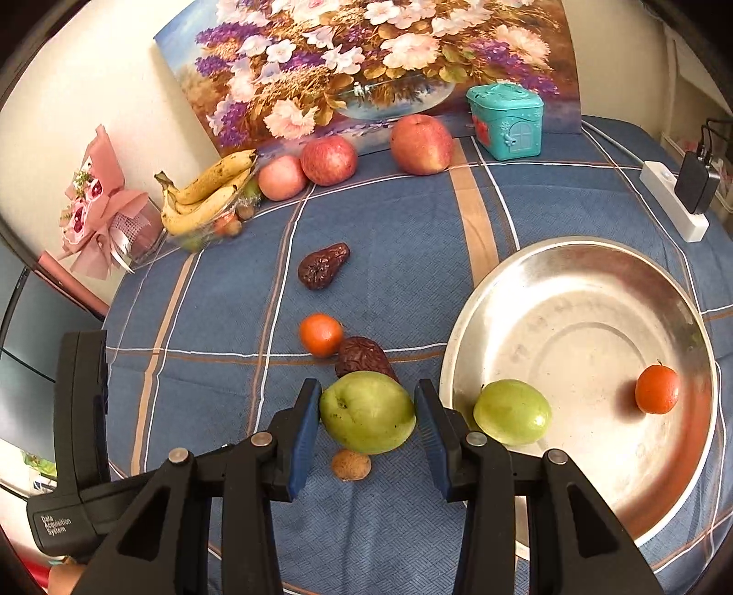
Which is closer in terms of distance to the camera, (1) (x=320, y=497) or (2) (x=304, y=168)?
(1) (x=320, y=497)

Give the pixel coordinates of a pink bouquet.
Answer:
[99, 211]

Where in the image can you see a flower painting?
(367,60)

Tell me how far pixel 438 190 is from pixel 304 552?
0.37 metres

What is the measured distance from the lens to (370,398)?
4.42 inches

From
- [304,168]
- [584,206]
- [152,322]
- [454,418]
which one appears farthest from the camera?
[152,322]

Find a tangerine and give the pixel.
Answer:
(656, 389)

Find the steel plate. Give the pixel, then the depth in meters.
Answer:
[596, 275], 0.172 meters

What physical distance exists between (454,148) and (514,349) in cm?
28.9

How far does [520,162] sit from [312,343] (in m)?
0.32

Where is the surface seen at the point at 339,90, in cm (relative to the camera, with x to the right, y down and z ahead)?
(-3.7, -31.3, 30.0)

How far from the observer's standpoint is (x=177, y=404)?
0.27m

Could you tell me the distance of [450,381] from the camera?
0.530 feet

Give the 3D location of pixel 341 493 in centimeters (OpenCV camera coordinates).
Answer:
(-1.8, 13.2, 17.7)

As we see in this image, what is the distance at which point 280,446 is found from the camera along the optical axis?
74mm

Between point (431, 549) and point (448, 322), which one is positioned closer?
point (431, 549)

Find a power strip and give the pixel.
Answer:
[674, 206]

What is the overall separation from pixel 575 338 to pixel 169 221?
0.56m

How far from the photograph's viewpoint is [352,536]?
0.16 m

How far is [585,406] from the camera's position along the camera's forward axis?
0.15 meters

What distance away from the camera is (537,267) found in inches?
7.19

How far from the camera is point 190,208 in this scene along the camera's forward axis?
39.1cm

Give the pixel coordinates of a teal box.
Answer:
[506, 120]
